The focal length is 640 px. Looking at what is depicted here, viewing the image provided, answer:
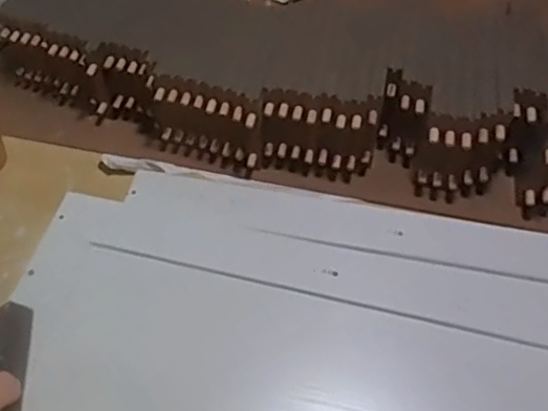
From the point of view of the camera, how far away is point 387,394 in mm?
567

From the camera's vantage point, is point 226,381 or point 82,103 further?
point 82,103

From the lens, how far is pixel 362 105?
2.175ft

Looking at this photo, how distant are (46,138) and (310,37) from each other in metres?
0.360

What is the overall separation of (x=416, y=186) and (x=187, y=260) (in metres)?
0.286

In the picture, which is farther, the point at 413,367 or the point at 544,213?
the point at 544,213

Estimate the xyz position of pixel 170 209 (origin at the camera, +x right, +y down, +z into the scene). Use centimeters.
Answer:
(-10.2, 0.3, 62.1)

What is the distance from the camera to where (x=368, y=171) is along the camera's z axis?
0.754 meters

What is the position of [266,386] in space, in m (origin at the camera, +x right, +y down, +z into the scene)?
(-0.009, 0.153, 0.580)

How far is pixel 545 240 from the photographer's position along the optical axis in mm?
615

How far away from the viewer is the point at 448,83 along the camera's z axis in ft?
2.333

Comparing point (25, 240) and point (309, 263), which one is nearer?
point (309, 263)

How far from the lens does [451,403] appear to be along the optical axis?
55.2 centimetres

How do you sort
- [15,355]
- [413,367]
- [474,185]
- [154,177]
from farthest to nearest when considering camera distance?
[474,185] → [154,177] → [413,367] → [15,355]

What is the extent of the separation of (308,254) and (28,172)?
35.5 cm

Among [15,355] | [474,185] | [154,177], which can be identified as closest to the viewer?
[15,355]

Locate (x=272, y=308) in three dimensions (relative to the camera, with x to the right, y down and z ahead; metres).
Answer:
(-0.003, 0.088, 0.583)

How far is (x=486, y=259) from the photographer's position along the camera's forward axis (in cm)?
60.2

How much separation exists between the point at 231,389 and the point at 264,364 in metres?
0.036

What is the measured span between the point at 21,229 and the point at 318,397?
35.9cm

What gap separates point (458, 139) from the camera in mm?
660

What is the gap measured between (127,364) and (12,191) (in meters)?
0.282

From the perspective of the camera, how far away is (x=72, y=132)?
0.796 meters
